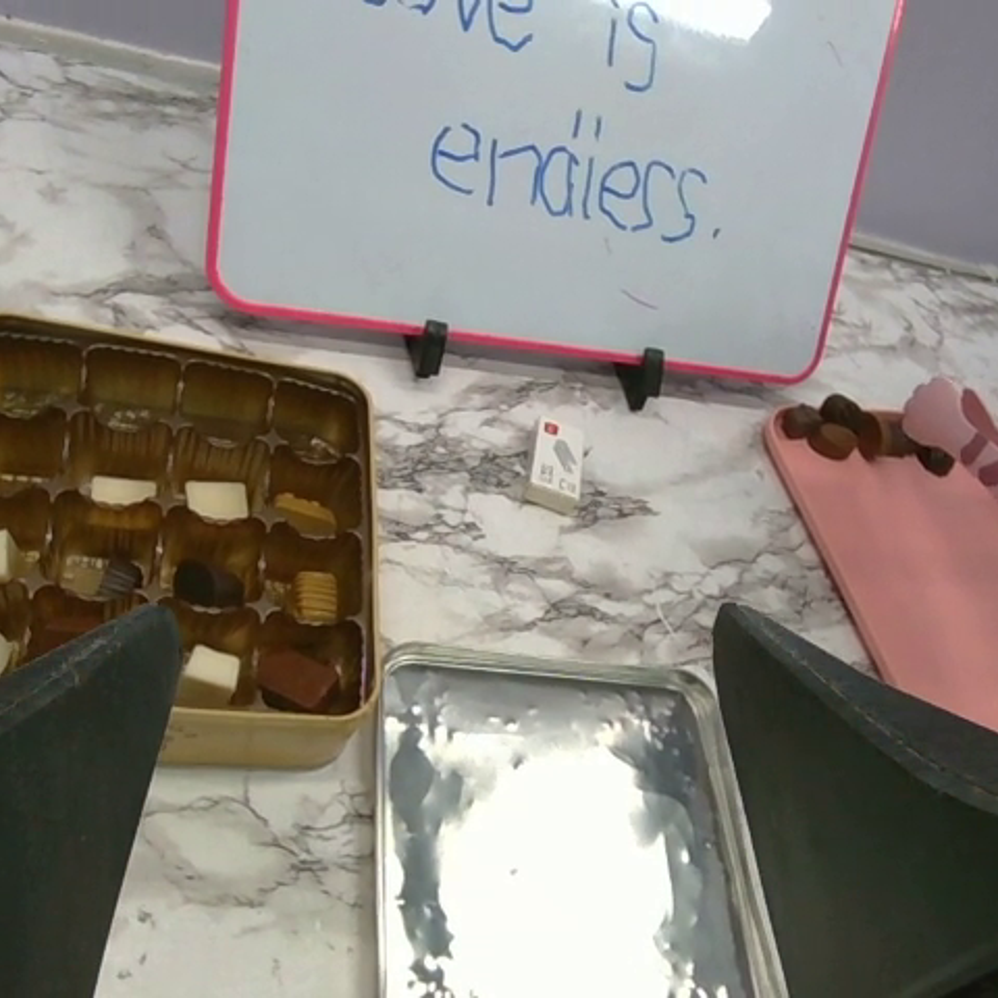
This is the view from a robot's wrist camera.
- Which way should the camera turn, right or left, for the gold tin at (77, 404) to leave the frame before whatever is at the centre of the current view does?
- right
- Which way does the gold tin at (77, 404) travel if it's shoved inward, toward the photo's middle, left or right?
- right
